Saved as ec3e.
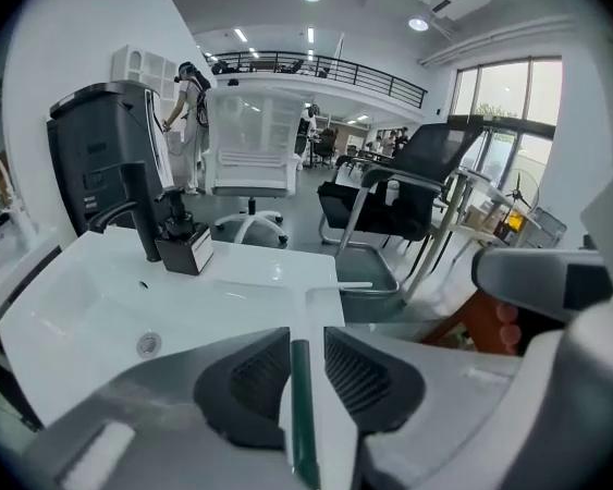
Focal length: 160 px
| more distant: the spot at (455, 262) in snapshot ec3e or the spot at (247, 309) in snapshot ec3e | the spot at (455, 262) in snapshot ec3e |
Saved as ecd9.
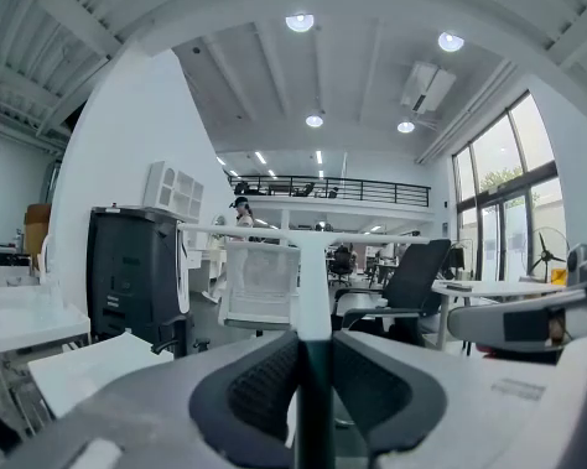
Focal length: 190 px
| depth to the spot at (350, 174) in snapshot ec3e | 372 centimetres |
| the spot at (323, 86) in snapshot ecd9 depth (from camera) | 413 centimetres |
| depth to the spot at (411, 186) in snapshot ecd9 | 512 centimetres |
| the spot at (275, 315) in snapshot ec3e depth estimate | 21 centimetres |
